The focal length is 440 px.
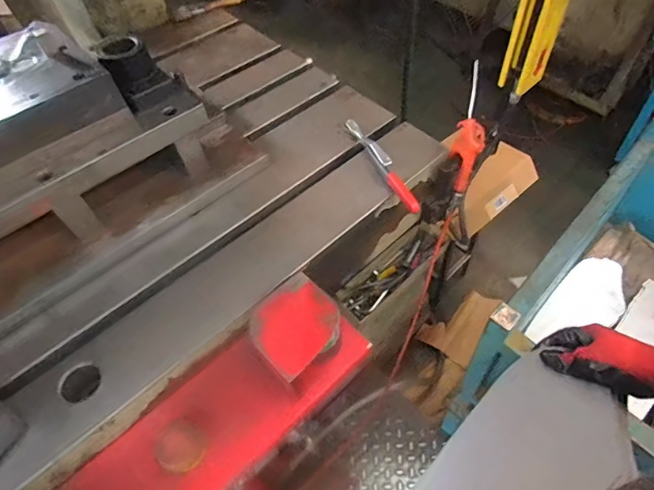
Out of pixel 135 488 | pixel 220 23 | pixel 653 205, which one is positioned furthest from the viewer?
pixel 220 23

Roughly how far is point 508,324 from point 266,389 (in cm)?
39.8

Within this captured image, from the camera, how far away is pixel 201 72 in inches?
41.25

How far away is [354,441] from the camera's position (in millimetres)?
1315

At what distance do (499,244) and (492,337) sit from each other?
1198 millimetres

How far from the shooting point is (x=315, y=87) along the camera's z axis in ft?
3.237

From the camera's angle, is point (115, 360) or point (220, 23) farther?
point (220, 23)

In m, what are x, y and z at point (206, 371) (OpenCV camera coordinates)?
(-0.170, 0.182, 0.660)

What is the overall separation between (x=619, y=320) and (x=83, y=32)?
1552 millimetres

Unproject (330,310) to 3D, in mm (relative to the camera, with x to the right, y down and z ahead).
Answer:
(7, 93, 627)

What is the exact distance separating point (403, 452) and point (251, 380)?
0.822 metres

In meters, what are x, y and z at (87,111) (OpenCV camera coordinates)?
(-0.337, -0.192, 0.658)

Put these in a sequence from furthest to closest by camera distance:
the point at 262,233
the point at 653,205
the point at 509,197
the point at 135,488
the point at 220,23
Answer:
the point at 509,197, the point at 220,23, the point at 653,205, the point at 262,233, the point at 135,488

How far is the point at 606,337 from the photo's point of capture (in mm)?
461

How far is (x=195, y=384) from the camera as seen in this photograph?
0.655 meters

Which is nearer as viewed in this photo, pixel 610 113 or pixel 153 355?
pixel 153 355

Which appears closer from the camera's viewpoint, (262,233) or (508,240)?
(262,233)

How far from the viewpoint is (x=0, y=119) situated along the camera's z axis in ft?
2.000

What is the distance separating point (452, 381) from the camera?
65.51 inches

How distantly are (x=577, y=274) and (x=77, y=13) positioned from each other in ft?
4.759

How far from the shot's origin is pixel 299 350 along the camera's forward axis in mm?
595

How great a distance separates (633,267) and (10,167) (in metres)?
1.307

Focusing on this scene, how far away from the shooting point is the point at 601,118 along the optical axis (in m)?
2.283
